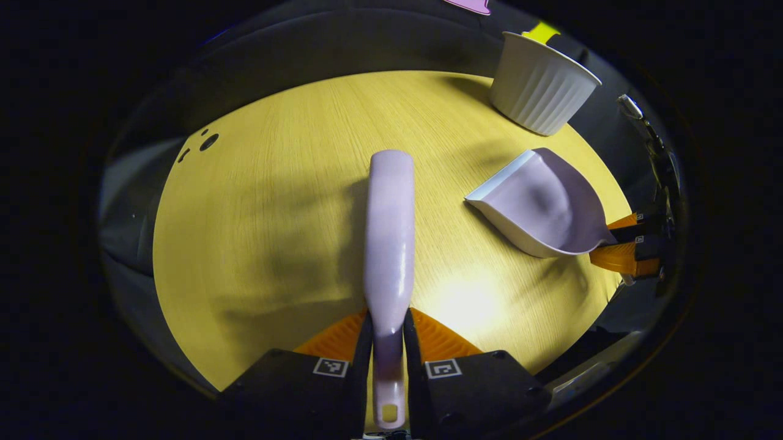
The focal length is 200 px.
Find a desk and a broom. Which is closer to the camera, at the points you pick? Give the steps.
Desk: at (274, 202), depth ~ 20.5 cm
Broom: at (389, 231), depth ~ 13.4 cm
Compare the depths: 13.4 < 20.5
Closer to the camera: broom
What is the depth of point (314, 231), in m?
0.20
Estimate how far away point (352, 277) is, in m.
0.19
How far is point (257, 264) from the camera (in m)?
0.18
